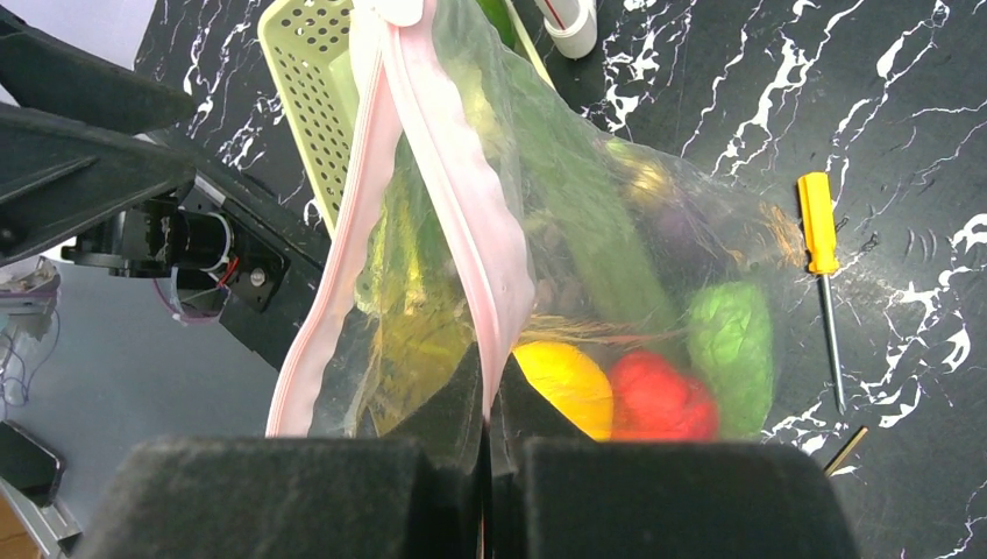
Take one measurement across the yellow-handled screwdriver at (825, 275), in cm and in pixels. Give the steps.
Real span ≈ 16.3 cm
Edge pixels: (812, 172), (844, 411)
Span in pixels = sqrt((844 - 812)^2 + (411 - 172)^2) = 241 px
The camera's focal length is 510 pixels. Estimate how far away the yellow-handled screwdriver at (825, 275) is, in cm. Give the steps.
Distance from the camera = focal length * real span / span in pixels = 510 * 16.3 / 241 = 34.5 cm
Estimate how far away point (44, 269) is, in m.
0.704
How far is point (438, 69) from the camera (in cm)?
11.1
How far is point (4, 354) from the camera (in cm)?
74.9
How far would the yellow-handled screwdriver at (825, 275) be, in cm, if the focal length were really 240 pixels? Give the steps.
Distance from the camera = focal length * real span / span in pixels = 240 * 16.3 / 241 = 16.2 cm
